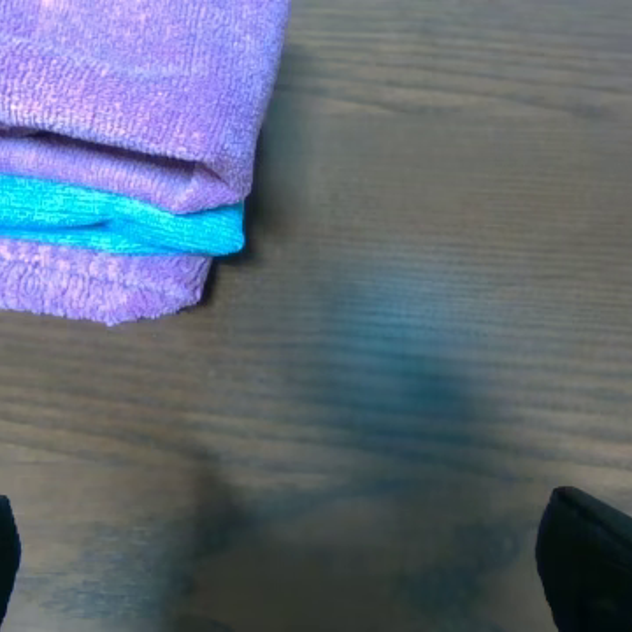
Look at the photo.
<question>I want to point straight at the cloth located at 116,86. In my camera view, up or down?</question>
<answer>Up</answer>
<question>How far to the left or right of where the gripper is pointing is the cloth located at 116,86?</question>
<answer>4.3 cm to the left</answer>
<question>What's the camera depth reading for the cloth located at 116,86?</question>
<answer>16.4 cm</answer>
